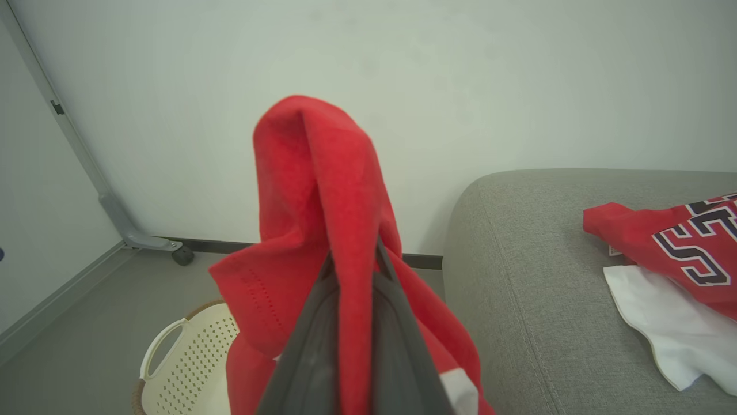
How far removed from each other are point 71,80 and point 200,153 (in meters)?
0.36

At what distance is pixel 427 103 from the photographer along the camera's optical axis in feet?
1.80

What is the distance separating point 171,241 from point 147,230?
0.416 feet

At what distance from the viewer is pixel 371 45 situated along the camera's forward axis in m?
0.51

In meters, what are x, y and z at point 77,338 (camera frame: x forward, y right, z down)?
(0.669, -0.727, 0.277)

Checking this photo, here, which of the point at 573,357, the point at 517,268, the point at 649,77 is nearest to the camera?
the point at 573,357

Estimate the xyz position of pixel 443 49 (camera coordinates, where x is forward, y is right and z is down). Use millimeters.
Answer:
(491, 134, -314)

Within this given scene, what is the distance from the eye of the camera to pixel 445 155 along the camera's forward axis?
0.60 metres

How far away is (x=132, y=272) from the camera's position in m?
0.86

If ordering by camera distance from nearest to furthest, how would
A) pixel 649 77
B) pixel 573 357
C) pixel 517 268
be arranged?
pixel 573 357 → pixel 517 268 → pixel 649 77

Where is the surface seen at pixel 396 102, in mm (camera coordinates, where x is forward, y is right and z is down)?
(557, 57, -250)

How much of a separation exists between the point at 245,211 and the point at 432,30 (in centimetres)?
62.9

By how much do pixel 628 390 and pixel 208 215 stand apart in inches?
36.75

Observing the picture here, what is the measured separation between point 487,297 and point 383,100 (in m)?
0.42

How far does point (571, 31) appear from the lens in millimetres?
440

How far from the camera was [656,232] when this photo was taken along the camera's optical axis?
0.774 feet

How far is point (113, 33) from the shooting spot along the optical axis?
579mm

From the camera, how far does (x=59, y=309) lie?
0.72 meters

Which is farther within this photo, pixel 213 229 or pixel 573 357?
pixel 213 229

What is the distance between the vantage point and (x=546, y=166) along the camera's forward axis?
0.57 meters

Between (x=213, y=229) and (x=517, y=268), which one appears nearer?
(x=517, y=268)

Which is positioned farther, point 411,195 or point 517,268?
point 411,195

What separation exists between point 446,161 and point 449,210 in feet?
0.40
